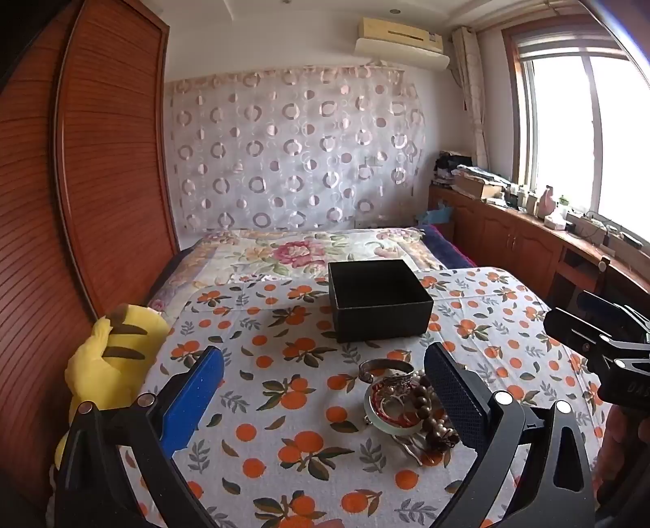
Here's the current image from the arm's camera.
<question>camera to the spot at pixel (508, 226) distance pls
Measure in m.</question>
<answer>Approximately 1.27 m.</answer>
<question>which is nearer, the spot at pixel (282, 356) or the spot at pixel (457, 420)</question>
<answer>The spot at pixel (457, 420).</answer>
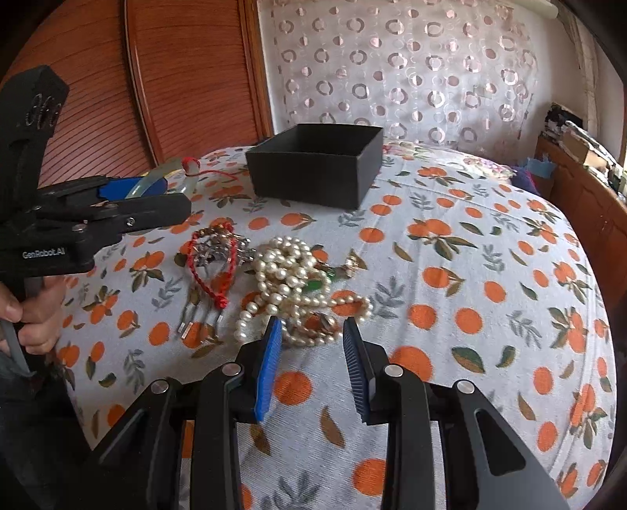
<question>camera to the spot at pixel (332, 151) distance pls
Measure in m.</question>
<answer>Approximately 0.31 m.</answer>
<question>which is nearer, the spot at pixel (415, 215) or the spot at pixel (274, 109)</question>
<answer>The spot at pixel (415, 215).</answer>
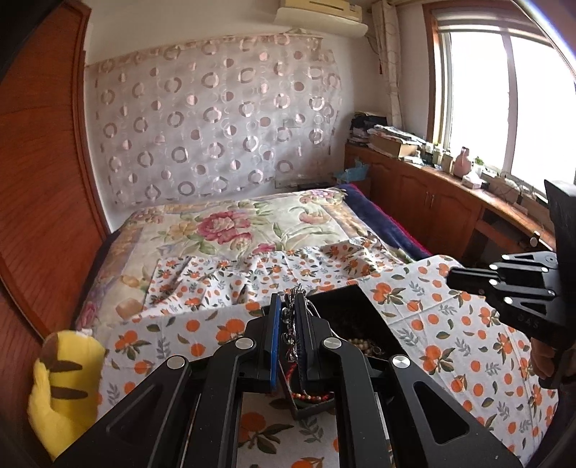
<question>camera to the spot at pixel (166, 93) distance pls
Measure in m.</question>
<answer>Approximately 1.31 m.</answer>
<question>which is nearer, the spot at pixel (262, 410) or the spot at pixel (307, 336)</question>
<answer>The spot at pixel (307, 336).</answer>
